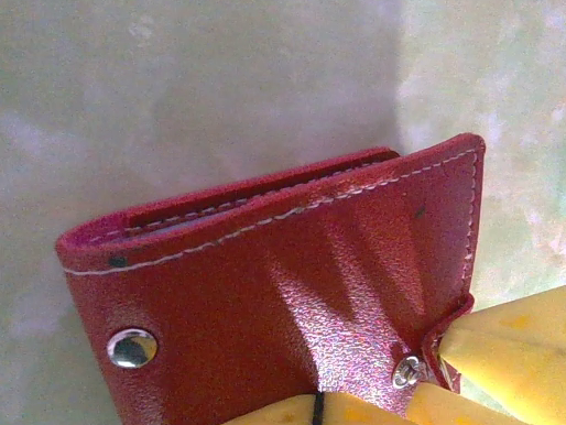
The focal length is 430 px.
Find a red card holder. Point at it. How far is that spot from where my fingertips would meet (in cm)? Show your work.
Where the fingertips would meet: at (317, 389), depth: about 9.5 cm
Red card holder: at (274, 287), depth: about 7.2 cm
Forward = object depth - fingertip depth = 7.2 - 9.5 = -2.3 cm
Right of the fingertips: about -0.7 cm
Down from the fingertips: about -2.4 cm
Total distance = sqrt(forward^2 + right^2 + down^2) = sqrt((-2.3)^2 + (-0.7)^2 + (-2.4)^2) = 3.4 cm
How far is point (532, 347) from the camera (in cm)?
8.8
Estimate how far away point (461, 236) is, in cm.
9.6
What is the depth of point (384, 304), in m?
0.089
